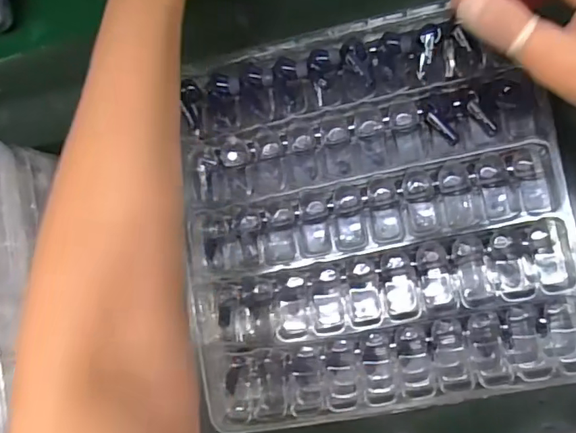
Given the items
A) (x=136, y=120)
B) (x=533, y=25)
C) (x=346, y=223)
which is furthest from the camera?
(x=346, y=223)

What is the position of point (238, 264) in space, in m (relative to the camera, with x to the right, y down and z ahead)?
(-0.034, 0.035, 0.368)

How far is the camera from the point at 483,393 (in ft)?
0.96

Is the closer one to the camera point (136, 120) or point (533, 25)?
point (533, 25)

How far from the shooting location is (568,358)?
11.70 inches

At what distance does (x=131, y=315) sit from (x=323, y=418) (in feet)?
0.49

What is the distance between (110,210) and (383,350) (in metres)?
0.19

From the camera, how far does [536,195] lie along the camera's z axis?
31.0 cm

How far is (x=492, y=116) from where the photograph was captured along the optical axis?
31.0 centimetres

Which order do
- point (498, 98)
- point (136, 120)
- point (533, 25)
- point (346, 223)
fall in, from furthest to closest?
point (346, 223)
point (498, 98)
point (136, 120)
point (533, 25)

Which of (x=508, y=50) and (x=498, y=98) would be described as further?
(x=498, y=98)

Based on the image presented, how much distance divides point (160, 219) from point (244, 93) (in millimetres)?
121

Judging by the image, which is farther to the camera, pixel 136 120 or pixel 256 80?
pixel 256 80

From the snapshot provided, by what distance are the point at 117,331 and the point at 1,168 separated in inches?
8.06

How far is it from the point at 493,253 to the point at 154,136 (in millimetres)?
227

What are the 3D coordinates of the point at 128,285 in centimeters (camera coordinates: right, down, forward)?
(-7.5, 3.3, 25.3)

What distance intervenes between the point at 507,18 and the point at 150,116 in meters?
0.19

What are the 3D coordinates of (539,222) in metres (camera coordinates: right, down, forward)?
(0.169, 0.004, 0.319)

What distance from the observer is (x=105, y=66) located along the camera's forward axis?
28.8cm

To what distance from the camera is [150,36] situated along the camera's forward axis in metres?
0.29

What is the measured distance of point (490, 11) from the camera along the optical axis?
233 mm

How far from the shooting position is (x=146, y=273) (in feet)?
0.86

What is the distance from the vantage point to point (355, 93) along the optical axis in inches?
13.97
